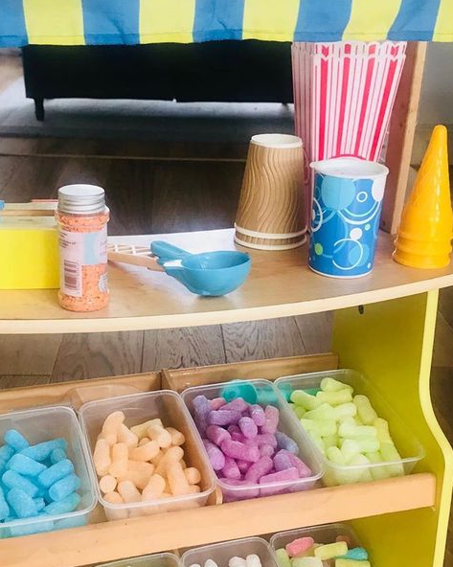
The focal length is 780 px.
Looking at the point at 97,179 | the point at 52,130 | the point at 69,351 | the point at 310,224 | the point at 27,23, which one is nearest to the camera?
the point at 27,23

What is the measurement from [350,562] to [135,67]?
121 inches

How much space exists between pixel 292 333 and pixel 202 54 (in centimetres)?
215

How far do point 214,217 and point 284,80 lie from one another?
134cm

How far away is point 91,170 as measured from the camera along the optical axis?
322 cm

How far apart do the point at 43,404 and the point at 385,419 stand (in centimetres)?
48

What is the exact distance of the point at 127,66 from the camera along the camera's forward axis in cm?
377

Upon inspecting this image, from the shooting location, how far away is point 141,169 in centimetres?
326

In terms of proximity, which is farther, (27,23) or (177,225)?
(177,225)

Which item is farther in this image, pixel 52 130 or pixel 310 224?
pixel 52 130

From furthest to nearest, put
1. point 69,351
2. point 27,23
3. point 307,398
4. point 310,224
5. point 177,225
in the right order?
point 177,225 → point 69,351 → point 307,398 → point 310,224 → point 27,23

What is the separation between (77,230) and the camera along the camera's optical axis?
742mm

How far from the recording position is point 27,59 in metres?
3.76

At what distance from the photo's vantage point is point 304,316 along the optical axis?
6.87ft

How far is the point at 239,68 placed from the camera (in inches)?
149

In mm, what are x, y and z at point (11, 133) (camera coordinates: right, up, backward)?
(-1022, 710, -3695)

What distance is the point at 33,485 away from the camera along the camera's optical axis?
3.13 ft

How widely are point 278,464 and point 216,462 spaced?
0.08 metres

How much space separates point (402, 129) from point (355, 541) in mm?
643

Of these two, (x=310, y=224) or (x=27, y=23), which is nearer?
(x=27, y=23)

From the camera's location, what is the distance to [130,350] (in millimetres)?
1901

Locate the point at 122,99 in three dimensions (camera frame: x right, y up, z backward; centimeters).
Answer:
(-55, 97, -414)

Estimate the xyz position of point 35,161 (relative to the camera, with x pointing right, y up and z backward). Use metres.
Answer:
(-0.80, 0.51, -3.29)
